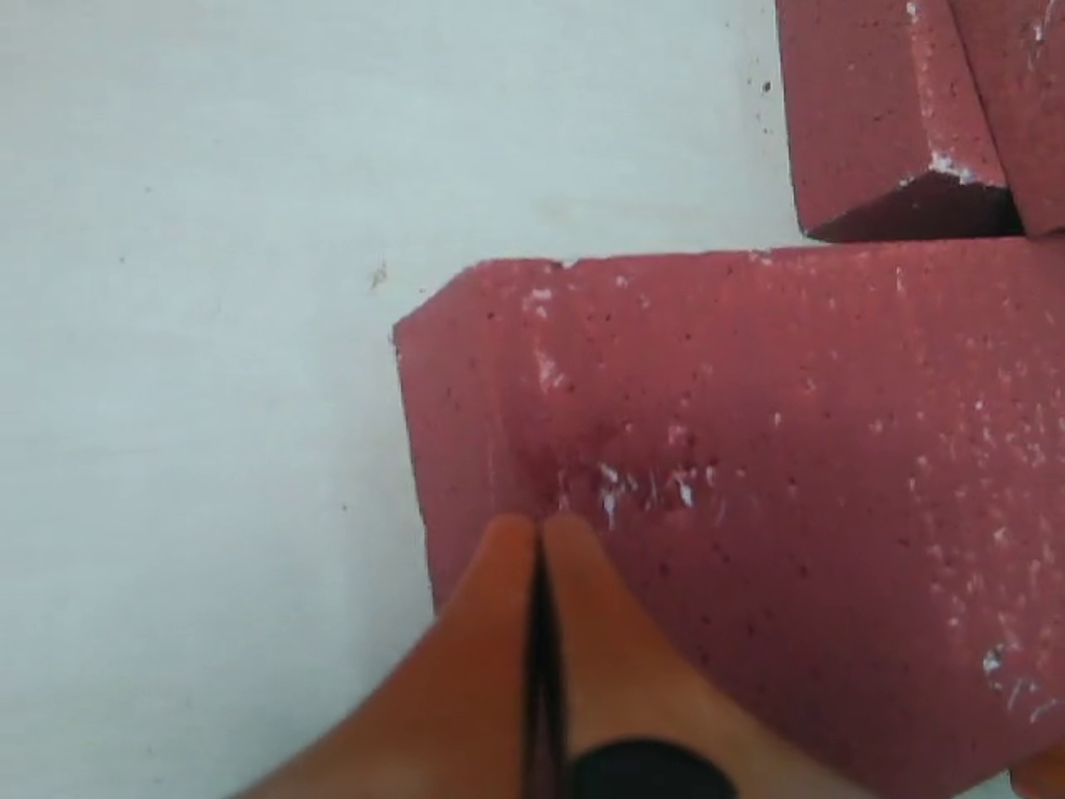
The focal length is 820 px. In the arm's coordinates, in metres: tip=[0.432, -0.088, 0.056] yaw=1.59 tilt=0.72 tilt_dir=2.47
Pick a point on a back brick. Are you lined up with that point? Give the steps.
Back brick: at (881, 117)
Where the gripper would land if it went straight down: (384, 555)
Gap right in the picture ≈ 0.128 m
Gap up in the picture ≈ 0.118 m
Picture right, in the arm's axes = (cos(yaw), sin(yaw)) = (cos(1.59), sin(1.59)) = (-0.019, 1.000)
Picture up, in the arm's axes = (-sin(yaw), cos(yaw)) = (-1.000, -0.019)
Move = gap right × picture right + gap up × picture up = 0.128 × (-0.019, 1.000) + 0.118 × (-1.000, -0.019) = (-0.120, 0.126) m
Target = tip + move = (0.432, -0.088) + (-0.120, 0.126) = (0.312, 0.038) m
Length of the move = √((-0.120)² + 0.126²) = 0.174 m
Lined up (within 0.02 m)? 0.174 ≥ 0.02, so no
